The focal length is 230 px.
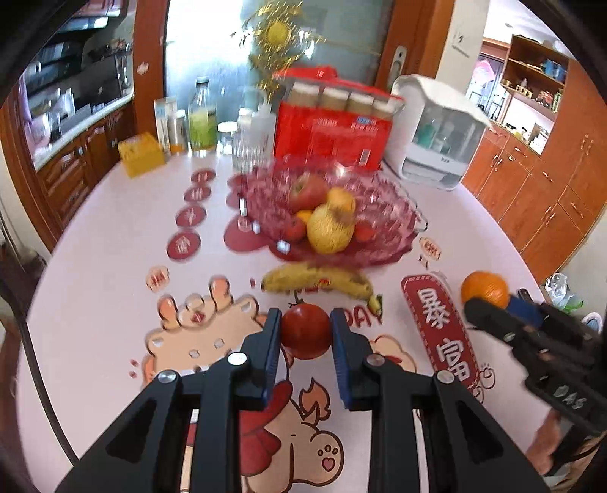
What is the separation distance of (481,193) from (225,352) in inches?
90.31

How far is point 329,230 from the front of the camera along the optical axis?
0.301m

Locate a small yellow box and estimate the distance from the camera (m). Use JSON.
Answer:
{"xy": [141, 154], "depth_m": 0.412}

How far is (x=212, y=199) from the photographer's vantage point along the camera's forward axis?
15.75 inches

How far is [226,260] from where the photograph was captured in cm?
31.6

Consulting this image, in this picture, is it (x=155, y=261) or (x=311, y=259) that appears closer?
(x=311, y=259)

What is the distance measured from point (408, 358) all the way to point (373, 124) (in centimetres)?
47.8

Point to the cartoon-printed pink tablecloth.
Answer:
(99, 266)

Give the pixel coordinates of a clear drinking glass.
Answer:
(247, 152)

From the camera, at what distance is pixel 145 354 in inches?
8.20

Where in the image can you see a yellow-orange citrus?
[340, 199]

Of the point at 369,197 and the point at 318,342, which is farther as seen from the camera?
the point at 369,197

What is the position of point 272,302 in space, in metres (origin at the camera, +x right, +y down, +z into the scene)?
(-0.037, 0.056, 0.285)

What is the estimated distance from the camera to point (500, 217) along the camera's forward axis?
4.769 feet

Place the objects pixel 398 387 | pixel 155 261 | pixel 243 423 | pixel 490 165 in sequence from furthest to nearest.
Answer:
1. pixel 490 165
2. pixel 155 261
3. pixel 243 423
4. pixel 398 387

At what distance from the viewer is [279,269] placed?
286mm

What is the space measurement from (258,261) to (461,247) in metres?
0.433

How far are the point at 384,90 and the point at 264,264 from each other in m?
0.618

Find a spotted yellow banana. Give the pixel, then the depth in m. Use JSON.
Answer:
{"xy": [318, 281], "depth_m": 0.287}

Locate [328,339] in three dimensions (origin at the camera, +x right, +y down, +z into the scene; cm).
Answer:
(1.3, 4.0, 11.0)

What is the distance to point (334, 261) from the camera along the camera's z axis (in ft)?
0.819

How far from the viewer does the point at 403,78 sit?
43.2 cm

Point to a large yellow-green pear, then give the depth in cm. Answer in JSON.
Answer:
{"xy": [329, 231], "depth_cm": 30.2}
